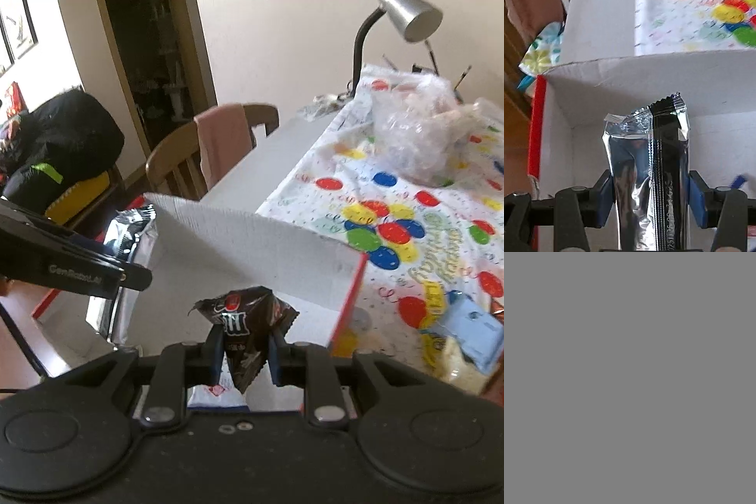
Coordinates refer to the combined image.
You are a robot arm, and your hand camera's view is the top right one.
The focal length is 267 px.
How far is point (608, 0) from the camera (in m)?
0.419
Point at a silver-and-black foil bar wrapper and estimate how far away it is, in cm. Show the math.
Location: (650, 171)
Edge pixels: (610, 171), (688, 171)
Span in the image = 688 − 610 = 78 px
Physical span ≈ 3.9 cm
Depth = focal length × physical span / span in the image = 267 × 3.9 / 78 = 13.3 cm
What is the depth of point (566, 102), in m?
0.255
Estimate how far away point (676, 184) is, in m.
0.124
